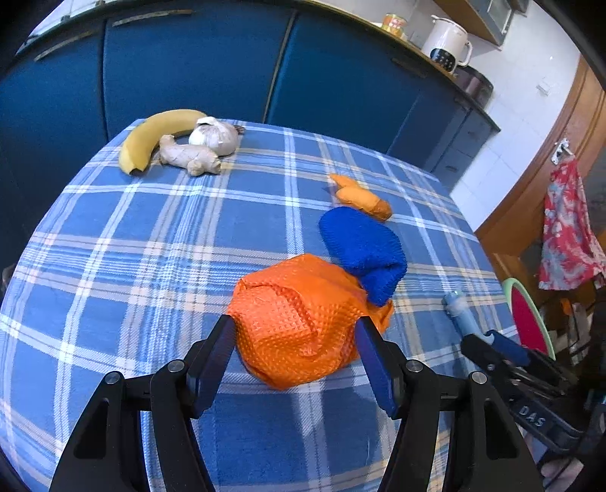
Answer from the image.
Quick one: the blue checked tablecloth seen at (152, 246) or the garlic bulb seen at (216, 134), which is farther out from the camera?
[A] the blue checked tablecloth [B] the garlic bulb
[B]
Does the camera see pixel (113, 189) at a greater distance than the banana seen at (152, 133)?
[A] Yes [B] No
[B]
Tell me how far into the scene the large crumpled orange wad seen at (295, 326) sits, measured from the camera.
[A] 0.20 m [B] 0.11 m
[B]
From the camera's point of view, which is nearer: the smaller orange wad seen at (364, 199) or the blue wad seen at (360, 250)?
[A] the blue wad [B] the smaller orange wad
[A]
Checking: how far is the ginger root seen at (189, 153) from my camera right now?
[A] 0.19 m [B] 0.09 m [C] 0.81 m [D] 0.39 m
[A]
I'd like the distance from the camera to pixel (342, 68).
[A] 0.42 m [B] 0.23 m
[A]
